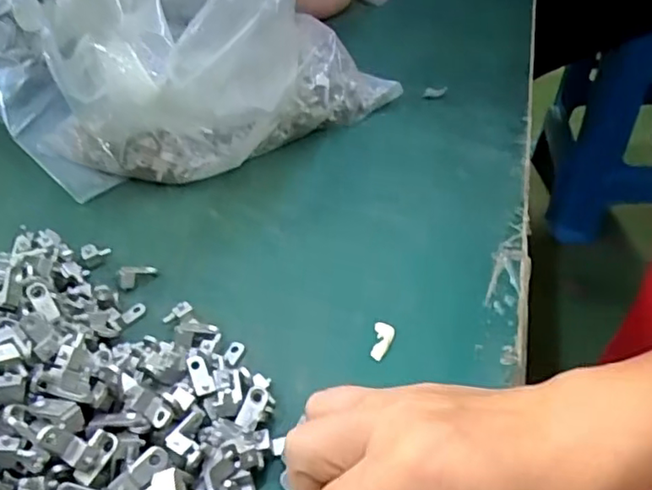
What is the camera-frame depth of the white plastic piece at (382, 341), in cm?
32.7
